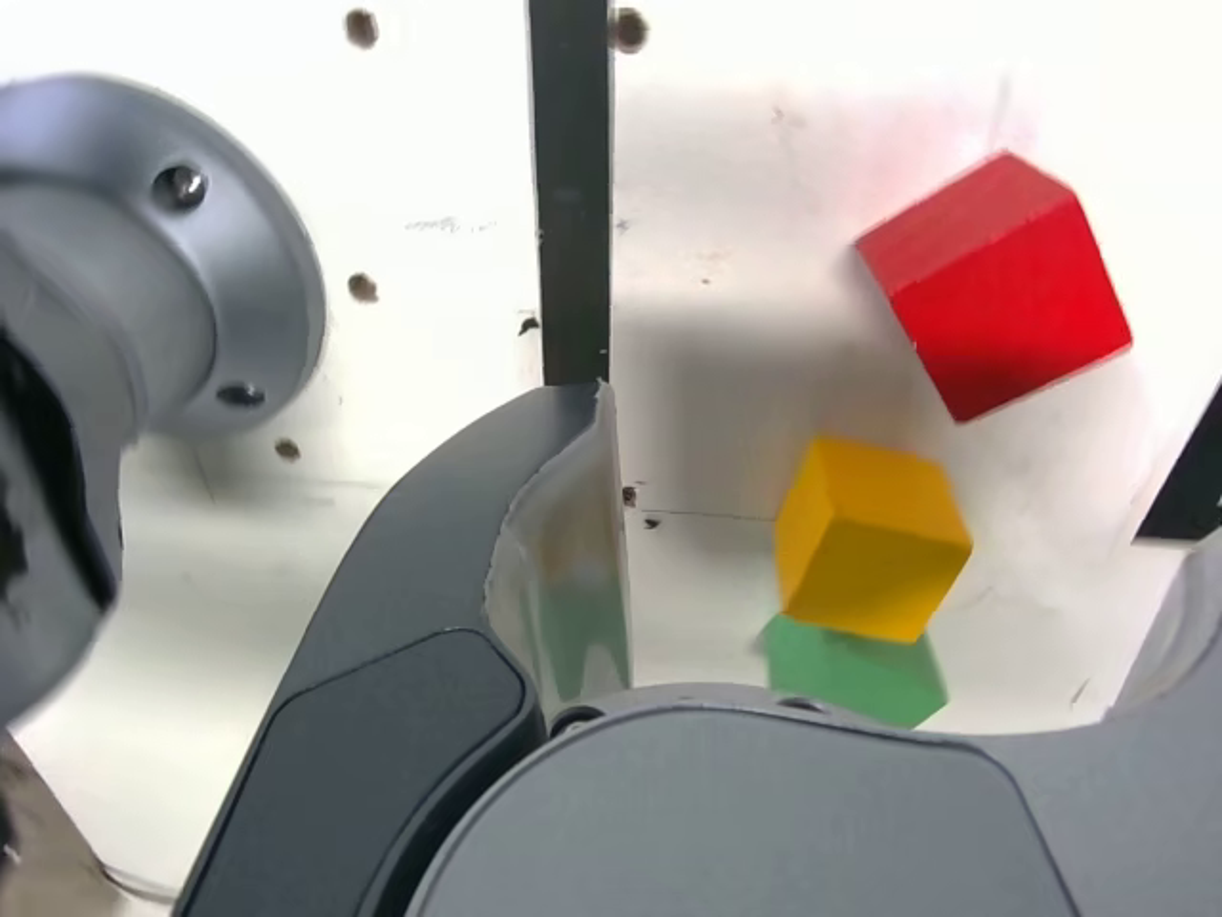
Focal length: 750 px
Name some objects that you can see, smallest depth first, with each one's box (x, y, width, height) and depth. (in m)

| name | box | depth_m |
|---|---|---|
| red cube | [857, 153, 275, 269] | 0.157 |
| yellow cube | [775, 437, 197, 205] | 0.198 |
| green cube | [764, 615, 183, 113] | 0.230 |

